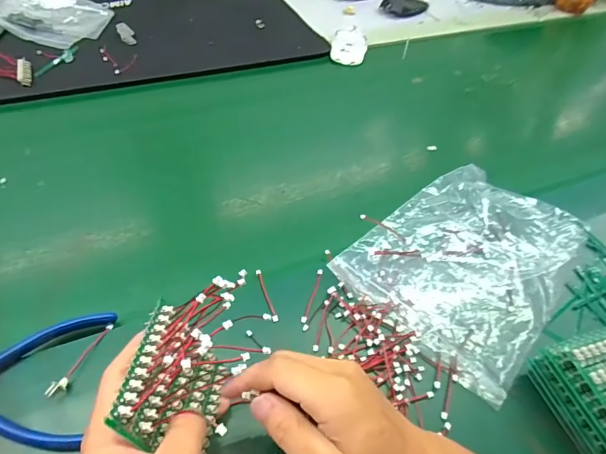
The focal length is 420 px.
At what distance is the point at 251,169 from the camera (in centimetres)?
73.5

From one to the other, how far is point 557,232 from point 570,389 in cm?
19.9

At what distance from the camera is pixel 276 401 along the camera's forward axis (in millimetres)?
248

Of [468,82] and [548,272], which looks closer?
[548,272]

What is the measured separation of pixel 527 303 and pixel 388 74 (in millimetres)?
436

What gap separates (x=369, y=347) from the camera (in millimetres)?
357

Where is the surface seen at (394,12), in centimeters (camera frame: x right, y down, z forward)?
(18.0, -42.3, 84.3)

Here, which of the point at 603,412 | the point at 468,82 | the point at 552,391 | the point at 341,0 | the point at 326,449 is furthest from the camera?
the point at 341,0

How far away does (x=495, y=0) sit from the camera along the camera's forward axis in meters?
0.907

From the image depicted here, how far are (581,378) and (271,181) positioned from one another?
533mm

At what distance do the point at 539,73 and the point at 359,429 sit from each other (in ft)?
3.615

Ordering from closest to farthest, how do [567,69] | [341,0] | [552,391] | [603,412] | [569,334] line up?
1. [603,412]
2. [552,391]
3. [569,334]
4. [341,0]
5. [567,69]

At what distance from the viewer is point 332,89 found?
705mm

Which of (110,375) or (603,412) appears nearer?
(110,375)

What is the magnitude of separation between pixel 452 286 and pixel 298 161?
400 millimetres

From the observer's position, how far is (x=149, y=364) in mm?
243

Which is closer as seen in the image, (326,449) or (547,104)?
(326,449)

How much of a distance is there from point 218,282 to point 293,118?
519 mm

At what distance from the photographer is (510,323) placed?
38.7 centimetres

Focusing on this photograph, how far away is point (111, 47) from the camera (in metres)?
0.671

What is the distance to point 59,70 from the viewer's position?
62.0 centimetres

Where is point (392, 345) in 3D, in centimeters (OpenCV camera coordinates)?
(7.5, 9.9, 35.8)

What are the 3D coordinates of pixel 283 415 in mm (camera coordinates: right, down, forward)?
(-12, 108, 243)
